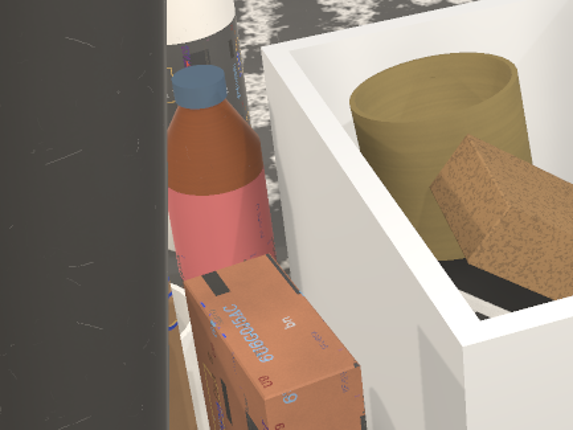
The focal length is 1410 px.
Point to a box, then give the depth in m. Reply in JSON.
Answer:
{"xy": [526, 222], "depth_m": 0.634}

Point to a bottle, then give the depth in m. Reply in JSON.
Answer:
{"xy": [215, 177], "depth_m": 0.809}

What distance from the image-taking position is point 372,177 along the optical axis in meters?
0.655

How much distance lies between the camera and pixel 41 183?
13.00 inches

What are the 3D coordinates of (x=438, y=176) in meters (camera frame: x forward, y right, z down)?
(0.689, 0.075, -0.019)

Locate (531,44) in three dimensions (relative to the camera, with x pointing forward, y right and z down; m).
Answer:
(0.822, 0.143, -0.100)

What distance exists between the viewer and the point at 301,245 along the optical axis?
81.3 centimetres

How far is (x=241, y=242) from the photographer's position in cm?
83.5

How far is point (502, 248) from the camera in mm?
640

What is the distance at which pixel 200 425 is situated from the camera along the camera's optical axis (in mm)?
708

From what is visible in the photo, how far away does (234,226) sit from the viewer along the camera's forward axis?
82.8cm

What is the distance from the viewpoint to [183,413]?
24.98 inches
